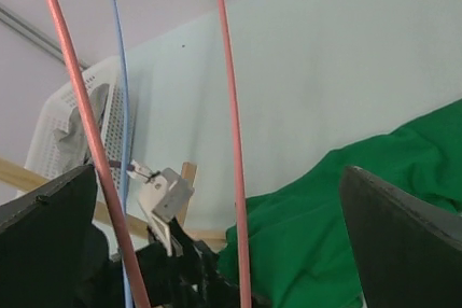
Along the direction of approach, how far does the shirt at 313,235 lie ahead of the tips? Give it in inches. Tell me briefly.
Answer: Along the tool axis, the shirt at 313,235 sits beyond the tool tip by 5.0 in.
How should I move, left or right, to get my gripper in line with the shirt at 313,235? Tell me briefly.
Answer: In this image, the shirt at 313,235 sits on the gripper's right.
